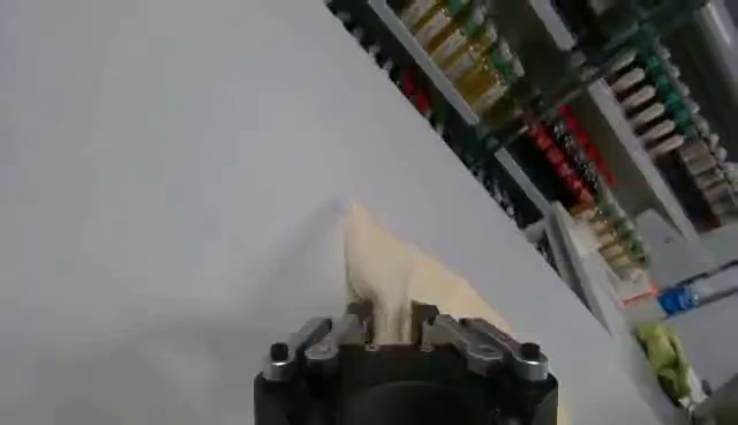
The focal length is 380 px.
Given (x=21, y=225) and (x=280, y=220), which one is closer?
(x=21, y=225)

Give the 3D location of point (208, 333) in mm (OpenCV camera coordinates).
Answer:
(-70, 50, 164)

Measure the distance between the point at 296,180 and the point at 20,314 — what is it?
0.166 meters

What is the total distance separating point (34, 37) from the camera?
0.174m

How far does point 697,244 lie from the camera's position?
1.496 m

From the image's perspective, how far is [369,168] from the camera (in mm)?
359

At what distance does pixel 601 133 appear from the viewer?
1.558 meters

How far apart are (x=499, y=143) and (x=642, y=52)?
0.517 metres

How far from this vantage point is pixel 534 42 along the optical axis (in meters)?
1.428

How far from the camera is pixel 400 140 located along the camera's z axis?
455 millimetres

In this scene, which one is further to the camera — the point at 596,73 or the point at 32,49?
the point at 596,73

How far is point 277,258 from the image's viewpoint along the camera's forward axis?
0.216 meters

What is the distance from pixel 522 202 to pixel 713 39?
2.557ft

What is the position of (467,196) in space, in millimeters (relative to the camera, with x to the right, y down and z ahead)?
(137, -29, 535)

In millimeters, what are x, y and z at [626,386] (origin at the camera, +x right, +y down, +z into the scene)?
(449, 295, 660)

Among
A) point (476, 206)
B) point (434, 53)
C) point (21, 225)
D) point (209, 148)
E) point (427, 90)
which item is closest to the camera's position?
point (21, 225)

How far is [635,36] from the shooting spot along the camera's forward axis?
1.017 metres

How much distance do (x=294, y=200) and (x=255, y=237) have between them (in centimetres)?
4.9

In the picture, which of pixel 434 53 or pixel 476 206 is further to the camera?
pixel 434 53

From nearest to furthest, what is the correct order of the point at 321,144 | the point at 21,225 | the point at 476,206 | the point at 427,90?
1. the point at 21,225
2. the point at 321,144
3. the point at 476,206
4. the point at 427,90

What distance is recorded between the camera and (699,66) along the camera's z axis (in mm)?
1338

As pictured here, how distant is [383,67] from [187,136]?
1.206 metres

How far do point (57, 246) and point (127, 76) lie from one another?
0.108 m
